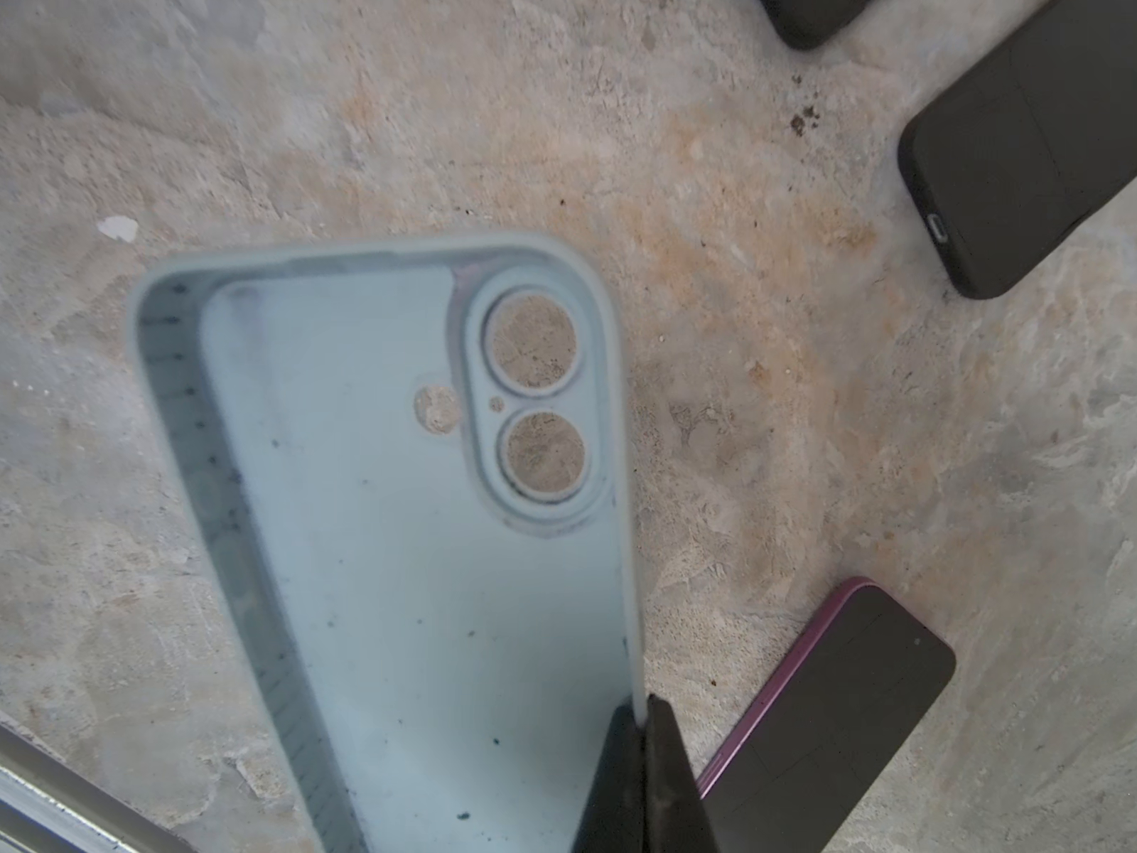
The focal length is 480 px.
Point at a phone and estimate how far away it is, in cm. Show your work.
Pixel: (1069, 108)
Endpoints: (1003, 41), (1129, 181)
Apparent size = sqrt((1129 - 1003)^2 + (181 - 41)^2) = 188 px
Real size: about 7.9 cm
Depth = focal length * real size / apparent size = 480 * 7.9 / 188 = 20.2 cm
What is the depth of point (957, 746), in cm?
24.2
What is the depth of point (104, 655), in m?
0.153
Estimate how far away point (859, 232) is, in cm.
18.6
